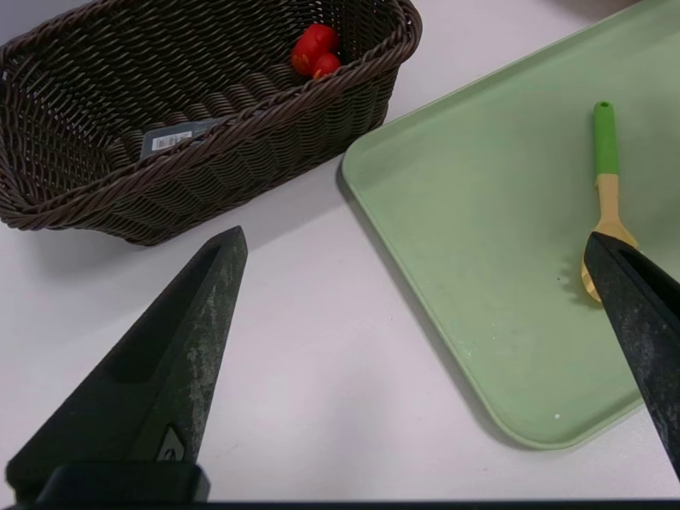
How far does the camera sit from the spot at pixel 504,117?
The distance between the lens and the spot at pixel 504,117 is 0.364 meters.
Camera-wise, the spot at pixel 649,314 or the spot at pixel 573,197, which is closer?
The nearer to the camera, of the spot at pixel 649,314 and the spot at pixel 573,197, is the spot at pixel 649,314.
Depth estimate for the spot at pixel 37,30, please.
Judging by eye, the spot at pixel 37,30 is 0.373 meters from the camera.
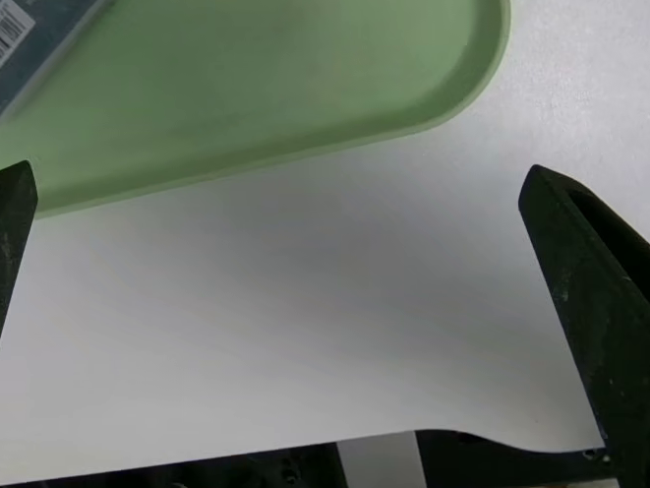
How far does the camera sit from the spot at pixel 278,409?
The distance between the lens and the spot at pixel 278,409 is 0.290 meters.
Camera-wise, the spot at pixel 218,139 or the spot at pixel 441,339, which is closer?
The nearer to the camera, of the spot at pixel 218,139 and the spot at pixel 441,339, is the spot at pixel 218,139.
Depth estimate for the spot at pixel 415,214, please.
Judging by eye, the spot at pixel 415,214 is 0.249 meters from the camera.
